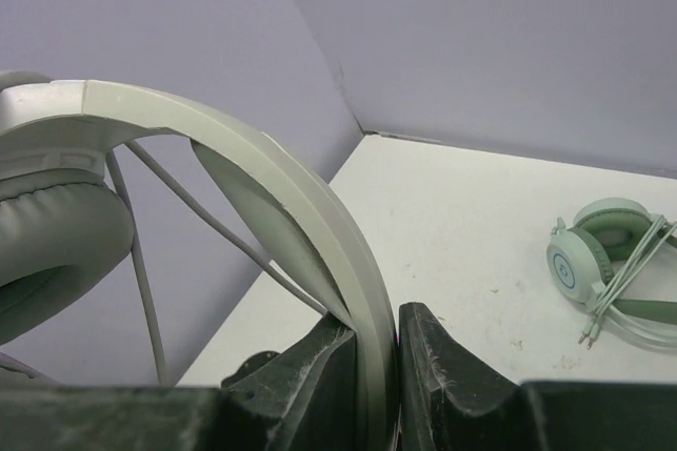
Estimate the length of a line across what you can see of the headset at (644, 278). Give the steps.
Physical size ≈ 17.9 cm
Edge pixels: (644, 208), (644, 346)
Size in pixels = 346 - 208 = 138 px
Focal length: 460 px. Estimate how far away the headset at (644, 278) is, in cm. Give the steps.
Depth = focal length × physical size / size in pixels = 460 × 17.9 / 138 = 59.7 cm
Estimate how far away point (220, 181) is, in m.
0.12
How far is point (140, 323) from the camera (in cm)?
77.1
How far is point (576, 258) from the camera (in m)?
0.59
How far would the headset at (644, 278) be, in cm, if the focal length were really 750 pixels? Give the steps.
Depth = focal length × physical size / size in pixels = 750 × 17.9 / 138 = 97.3 cm
